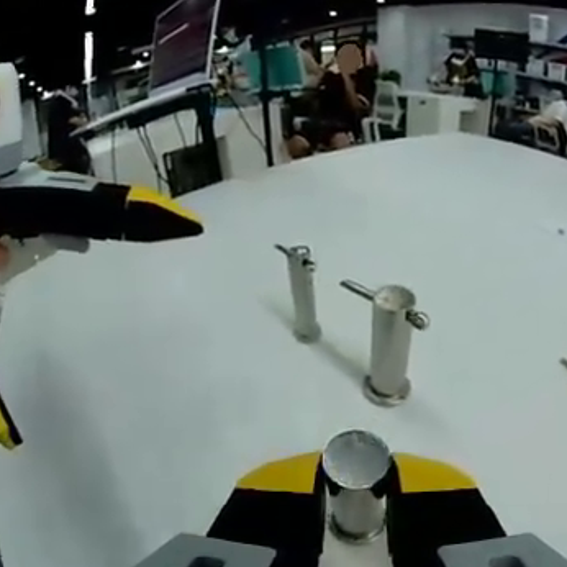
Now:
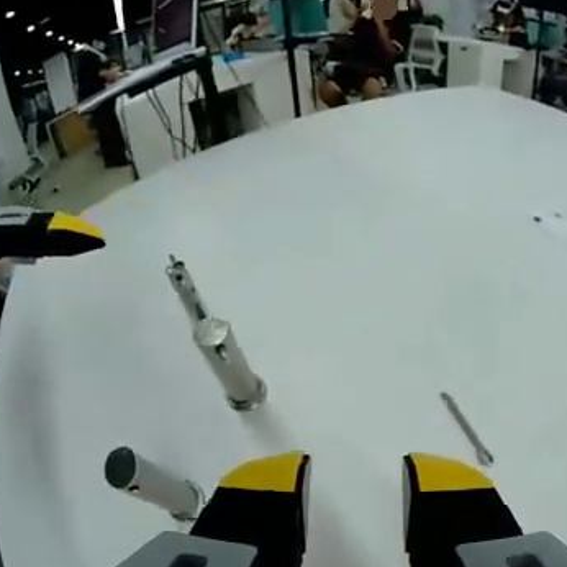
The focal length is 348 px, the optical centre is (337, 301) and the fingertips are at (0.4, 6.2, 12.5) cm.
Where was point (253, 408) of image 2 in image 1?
[397, 402]
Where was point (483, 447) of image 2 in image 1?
out of view
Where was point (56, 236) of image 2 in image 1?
[135, 212]
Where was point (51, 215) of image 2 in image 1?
[127, 188]
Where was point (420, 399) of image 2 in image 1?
[540, 367]
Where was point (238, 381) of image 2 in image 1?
[393, 371]
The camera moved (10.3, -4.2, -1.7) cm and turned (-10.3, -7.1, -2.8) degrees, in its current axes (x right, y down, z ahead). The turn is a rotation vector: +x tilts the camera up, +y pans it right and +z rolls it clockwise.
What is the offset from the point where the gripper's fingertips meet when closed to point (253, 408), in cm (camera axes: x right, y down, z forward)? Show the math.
In image 1: (397, 402)
Lens distortion: small
Without the rotation = (397, 402) rotated by (10.3, 7.1, 2.8) degrees = (436, 342)
Parallax in x = 436 − 253 = 183 px
Pixels from centre = 436 − 337 = 99 px
Depth = (focal length × move right − pixels from centre × move ahead) ÷ parallax = (348 × 10.3 − 99 × (-1.7)) ÷ 183 = (3584.4 − (-168.3)) ÷ 183 = 3752.7 ÷ 183 = 20.5 cm
Right of the camera ≈ -5.3 cm
Down from the camera ≈ 6.7 cm
Offset = (right, down, depth) − fingertips = (-5.3, 6.7, 20.5) − (0.4, 6.2, 12.5) = (-5.7, 0.5, 8.0) cm
Is that point where the fingertips would close? no
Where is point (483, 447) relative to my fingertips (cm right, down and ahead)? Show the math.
In image 1: out of view, so can't triangulate
Depth by eye ≈ 16.9 cm
Right of the camera ≈ 8.1 cm
Down from the camera ≈ 8.1 cm
Offset = (right, down, depth) − fingertips = (8.1, 8.1, 16.9) − (0.4, 6.2, 12.5) = (7.7, 1.9, 4.4) cm
Is that point where the fingertips would close? no
